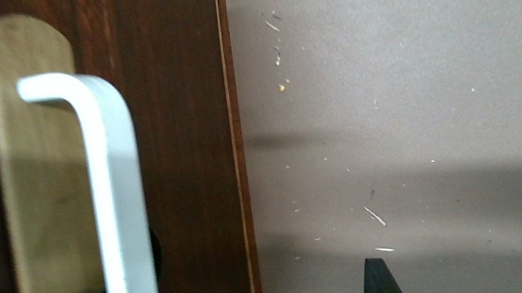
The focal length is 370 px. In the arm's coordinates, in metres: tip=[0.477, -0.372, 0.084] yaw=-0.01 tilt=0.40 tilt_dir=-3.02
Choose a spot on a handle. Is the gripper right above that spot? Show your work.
Handle: pixel (101, 107)
Spot straight below the gripper: (317, 208)
Offset right in the picture ≈ -0.020 m
Offset up in the picture ≈ 0.079 m
Picture right, in the arm's axes = (cos(yaw), sin(yaw)) = (cos(-0.01), sin(-0.01)) = (1.000, -0.010)
Picture up, in the arm's axes = (-sin(yaw), cos(yaw)) = (0.010, 1.000)
Move = offset right × picture right + offset up × picture up = -0.020 × (1.000, -0.010) + 0.079 × (0.010, 1.000) = (-0.019, 0.079) m
Goal = tip + move = (0.477, -0.372) + (-0.019, 0.079) = (0.458, -0.293) m
Length of the move = √((-0.019)² + 0.079²) = 0.081 m
Lined up (within 0.02 m)? 0.081 ≥ 0.02, so no
